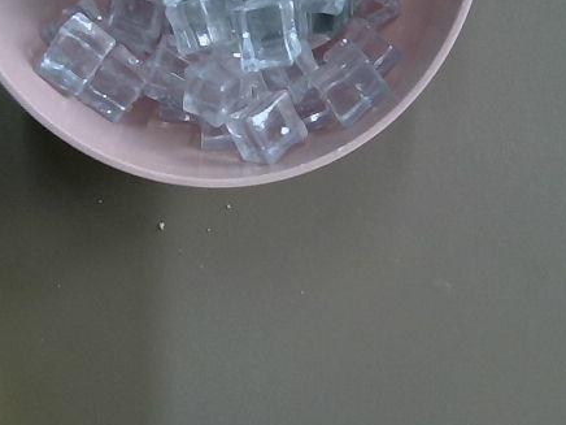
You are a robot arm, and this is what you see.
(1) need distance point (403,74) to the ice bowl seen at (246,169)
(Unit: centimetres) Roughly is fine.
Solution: 8
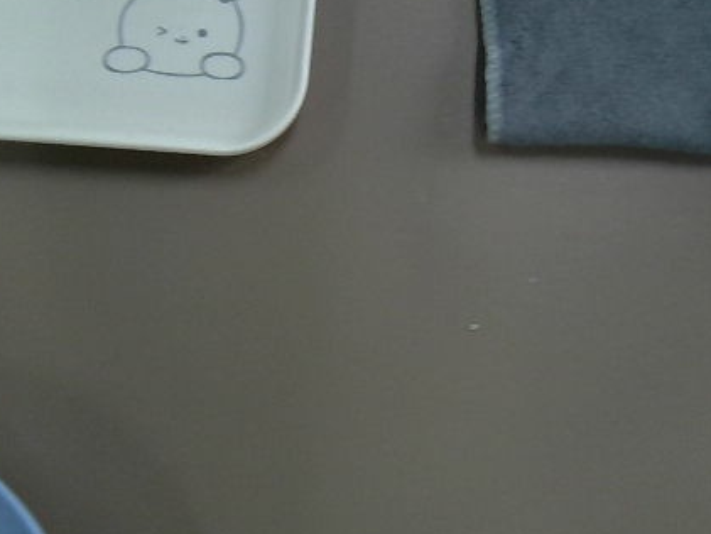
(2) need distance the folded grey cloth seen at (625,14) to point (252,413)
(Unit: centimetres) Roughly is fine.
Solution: 22
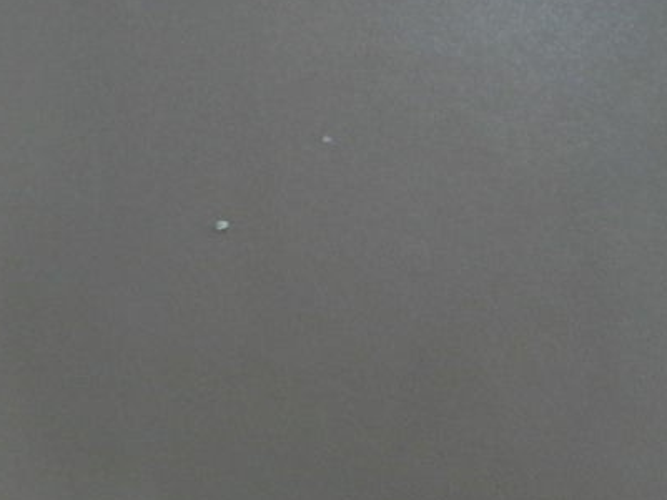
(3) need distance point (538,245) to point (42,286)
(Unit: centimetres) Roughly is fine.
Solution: 12
